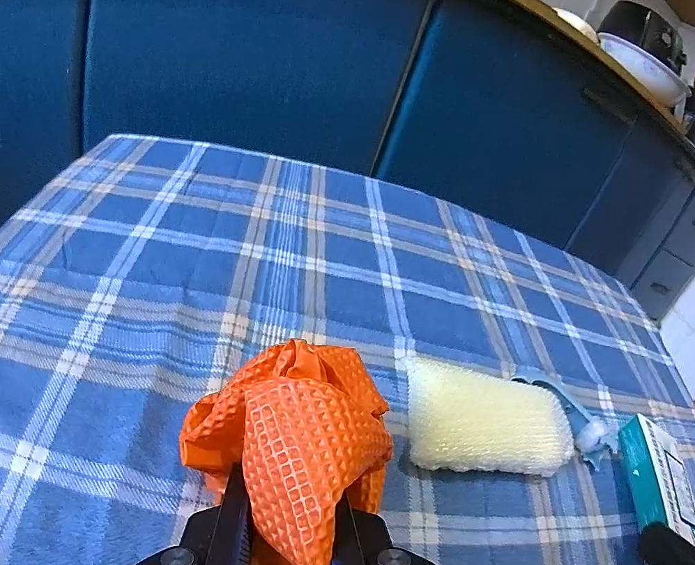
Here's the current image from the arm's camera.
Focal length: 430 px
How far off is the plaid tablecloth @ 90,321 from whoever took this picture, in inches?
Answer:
6.8 in
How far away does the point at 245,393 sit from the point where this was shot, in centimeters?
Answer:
9.6 cm
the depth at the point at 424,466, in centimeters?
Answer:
15.7 cm
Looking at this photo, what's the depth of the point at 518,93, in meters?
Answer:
0.554 m
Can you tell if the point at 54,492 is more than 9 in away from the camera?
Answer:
no
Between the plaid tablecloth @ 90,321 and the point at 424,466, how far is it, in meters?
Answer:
0.161 m
